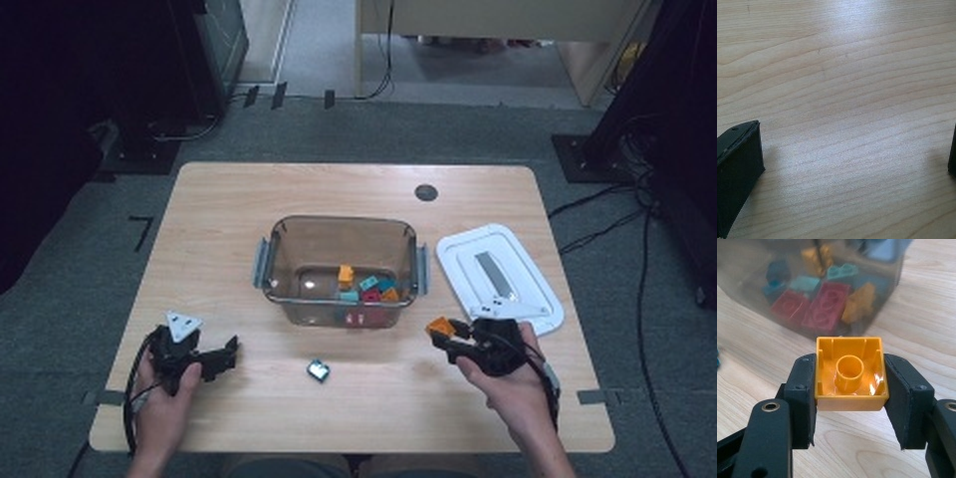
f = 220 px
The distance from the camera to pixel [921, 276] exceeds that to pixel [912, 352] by 5 cm.
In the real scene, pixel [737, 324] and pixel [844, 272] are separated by 18 cm, point to point.
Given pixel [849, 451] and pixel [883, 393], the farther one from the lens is pixel [849, 451].
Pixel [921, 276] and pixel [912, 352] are 10 cm apart.
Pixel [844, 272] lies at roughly 13 cm from the camera.
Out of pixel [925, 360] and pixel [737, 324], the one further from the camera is pixel [737, 324].
